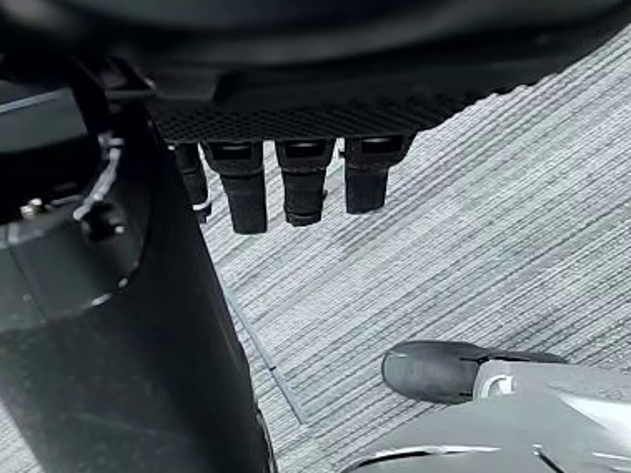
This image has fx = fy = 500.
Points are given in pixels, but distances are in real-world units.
[request] Distance, the point at (308, 155) to the point at (312, 263)?
[reply] 51.4 cm.
[request] From where the camera sits, does the point at (583, 215) lie nearer than the point at (15, 452)?
[reply] Yes.
[request] What's the camera's distance to the point at (303, 234)?
[reply] 64.2 cm.
[request] So how far away from us is the point at (65, 315) in this picture?
[reply] 5.5 cm.
[request] depth from camera for the point at (312, 263)
[reply] 63.5 cm.
[request] Tell me which of the point at (308, 155) and the point at (62, 422) sits nearer to the lens.
[reply] The point at (62, 422).
